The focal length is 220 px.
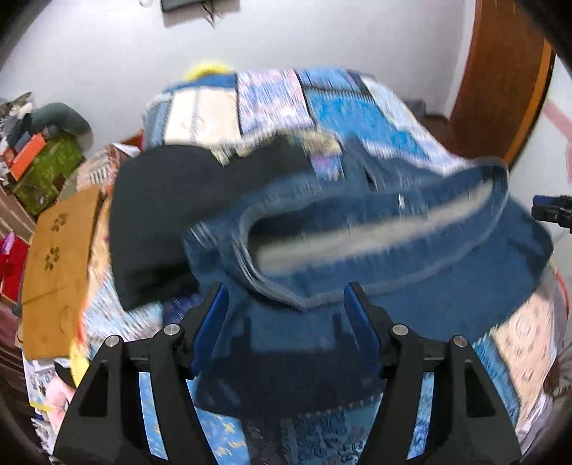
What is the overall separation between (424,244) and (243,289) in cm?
19.6

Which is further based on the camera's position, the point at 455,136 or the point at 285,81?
the point at 455,136

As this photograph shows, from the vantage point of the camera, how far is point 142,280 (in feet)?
0.55

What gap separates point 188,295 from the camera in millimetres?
208

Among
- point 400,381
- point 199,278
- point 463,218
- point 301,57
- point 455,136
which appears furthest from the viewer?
point 455,136

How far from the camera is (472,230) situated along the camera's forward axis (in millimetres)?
221

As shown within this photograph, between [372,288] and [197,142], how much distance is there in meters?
0.38

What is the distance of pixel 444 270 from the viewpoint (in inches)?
7.79

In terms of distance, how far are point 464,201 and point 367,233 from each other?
18.9 cm

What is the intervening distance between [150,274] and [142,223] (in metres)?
0.05

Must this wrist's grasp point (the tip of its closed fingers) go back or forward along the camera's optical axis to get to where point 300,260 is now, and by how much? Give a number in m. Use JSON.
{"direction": "forward", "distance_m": 0.058}

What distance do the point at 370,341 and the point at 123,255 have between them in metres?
0.21

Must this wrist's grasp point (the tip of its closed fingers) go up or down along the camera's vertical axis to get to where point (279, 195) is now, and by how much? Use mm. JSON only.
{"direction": "up", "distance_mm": 65}

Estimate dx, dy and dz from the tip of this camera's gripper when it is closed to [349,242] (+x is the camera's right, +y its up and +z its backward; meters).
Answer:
(0.060, 0.023, -0.073)

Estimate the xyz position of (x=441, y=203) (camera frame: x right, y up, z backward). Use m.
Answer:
(0.207, 0.036, -0.239)

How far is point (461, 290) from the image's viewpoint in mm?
180

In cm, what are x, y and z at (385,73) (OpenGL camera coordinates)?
(73.6, 116.4, -119.4)

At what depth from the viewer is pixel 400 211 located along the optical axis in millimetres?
218

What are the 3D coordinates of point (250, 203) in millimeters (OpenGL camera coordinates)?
(-30, 22, -178)

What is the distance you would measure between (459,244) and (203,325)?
28.6cm

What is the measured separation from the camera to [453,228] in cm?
22.4

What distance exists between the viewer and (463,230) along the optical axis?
22.2cm

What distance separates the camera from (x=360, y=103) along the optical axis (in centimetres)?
49.9

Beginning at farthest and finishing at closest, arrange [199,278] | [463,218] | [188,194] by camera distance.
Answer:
[463,218]
[188,194]
[199,278]

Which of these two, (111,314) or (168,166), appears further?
(168,166)

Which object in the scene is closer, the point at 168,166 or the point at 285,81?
the point at 168,166

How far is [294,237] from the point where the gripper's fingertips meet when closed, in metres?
0.07
